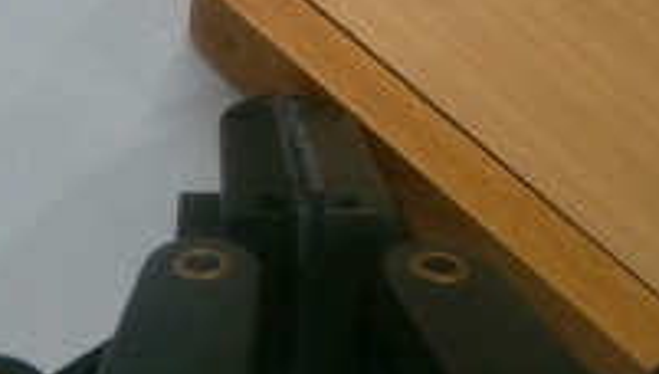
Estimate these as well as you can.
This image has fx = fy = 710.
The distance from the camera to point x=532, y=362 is 6.3 centimetres.
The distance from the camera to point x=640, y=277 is 10.4 centimetres.
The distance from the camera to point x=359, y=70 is 9.8 centimetres.
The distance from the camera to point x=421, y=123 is 9.7 centimetres.
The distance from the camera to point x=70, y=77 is 11.2 centimetres.
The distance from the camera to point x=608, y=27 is 10.9 centimetres.
